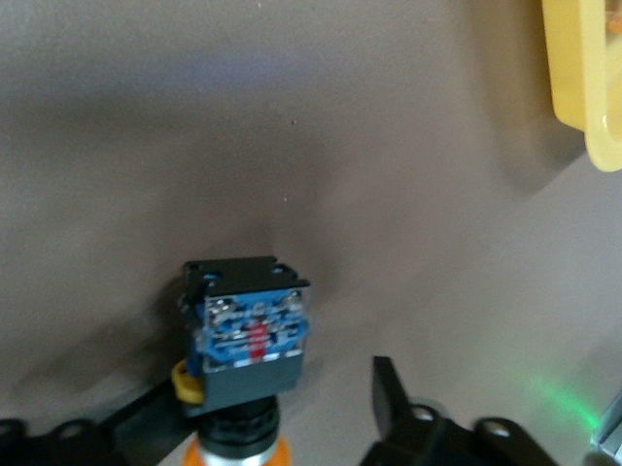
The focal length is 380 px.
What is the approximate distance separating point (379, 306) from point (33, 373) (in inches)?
5.18

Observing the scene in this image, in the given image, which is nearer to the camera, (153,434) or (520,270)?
(153,434)

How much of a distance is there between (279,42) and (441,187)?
97 mm

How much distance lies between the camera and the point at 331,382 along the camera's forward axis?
0.574 feet

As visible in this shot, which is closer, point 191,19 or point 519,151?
point 191,19

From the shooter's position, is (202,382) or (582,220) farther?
(582,220)

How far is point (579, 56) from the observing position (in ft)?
0.49

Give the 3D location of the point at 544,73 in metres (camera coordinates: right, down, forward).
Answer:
(0.114, -0.080, 0.183)

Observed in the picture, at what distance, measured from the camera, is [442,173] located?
0.560 ft

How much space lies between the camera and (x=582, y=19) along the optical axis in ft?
0.47

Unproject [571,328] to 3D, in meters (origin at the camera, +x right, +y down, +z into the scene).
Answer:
(0.199, 0.073, 0.286)

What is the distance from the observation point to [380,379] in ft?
0.44

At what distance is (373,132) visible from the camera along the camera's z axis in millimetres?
147

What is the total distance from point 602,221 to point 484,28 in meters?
0.18

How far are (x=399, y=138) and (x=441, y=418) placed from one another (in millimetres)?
103

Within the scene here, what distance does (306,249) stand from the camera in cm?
14.7

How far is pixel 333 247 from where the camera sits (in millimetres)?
153

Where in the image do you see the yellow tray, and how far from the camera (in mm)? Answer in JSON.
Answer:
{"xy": [583, 87], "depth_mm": 156}
